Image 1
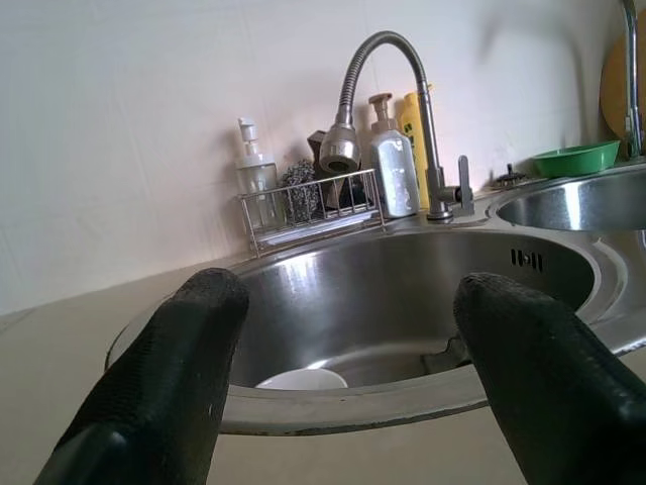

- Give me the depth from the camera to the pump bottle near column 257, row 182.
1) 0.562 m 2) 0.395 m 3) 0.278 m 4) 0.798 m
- 1
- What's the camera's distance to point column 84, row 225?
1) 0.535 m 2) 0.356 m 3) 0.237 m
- 1
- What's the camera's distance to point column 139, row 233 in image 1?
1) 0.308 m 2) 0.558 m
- 2
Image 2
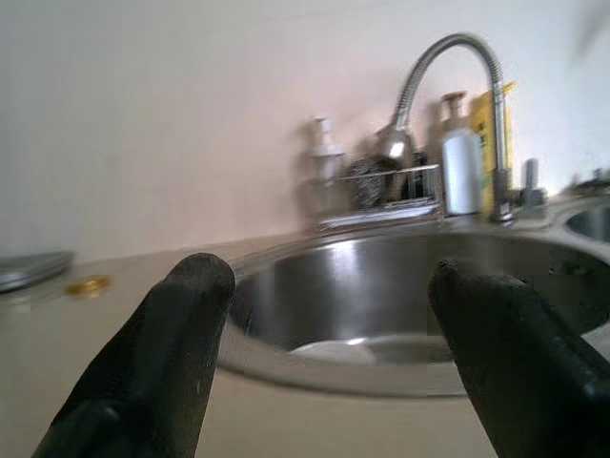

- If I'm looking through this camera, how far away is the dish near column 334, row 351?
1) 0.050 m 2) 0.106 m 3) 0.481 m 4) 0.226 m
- 3
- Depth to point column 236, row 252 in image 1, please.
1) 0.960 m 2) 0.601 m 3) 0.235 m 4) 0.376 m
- 2
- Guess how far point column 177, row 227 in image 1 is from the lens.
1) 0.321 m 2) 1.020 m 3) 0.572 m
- 3
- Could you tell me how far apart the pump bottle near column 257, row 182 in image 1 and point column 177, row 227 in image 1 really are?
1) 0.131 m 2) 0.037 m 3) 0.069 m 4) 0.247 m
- 1
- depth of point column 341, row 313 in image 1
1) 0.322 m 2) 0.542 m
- 2
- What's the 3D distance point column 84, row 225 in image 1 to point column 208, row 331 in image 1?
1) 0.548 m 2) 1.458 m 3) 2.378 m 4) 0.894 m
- 1
